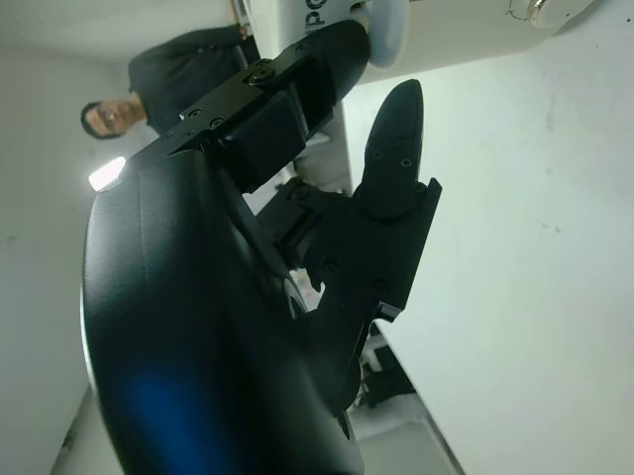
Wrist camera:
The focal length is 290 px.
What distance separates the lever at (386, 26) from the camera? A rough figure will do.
4 in

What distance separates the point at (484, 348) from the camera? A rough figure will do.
13 in

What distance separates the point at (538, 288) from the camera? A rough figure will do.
9 in

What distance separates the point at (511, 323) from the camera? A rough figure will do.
11 in

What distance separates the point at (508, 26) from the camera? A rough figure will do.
5 in

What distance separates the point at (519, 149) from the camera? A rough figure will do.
8 in

